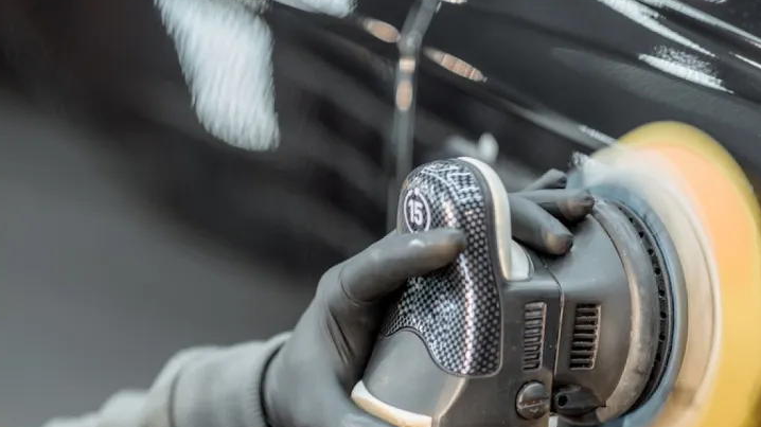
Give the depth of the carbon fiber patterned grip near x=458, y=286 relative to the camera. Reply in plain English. Somewhere near 73.9 cm.
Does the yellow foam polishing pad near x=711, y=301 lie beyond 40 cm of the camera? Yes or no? Yes
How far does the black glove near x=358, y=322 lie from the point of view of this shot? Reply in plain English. It's roughly 79.0 cm from the lens.
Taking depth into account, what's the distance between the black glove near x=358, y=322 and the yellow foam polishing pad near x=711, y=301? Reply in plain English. It comes to 15.4 cm.
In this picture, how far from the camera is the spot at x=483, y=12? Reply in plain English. That's 87.9 cm.
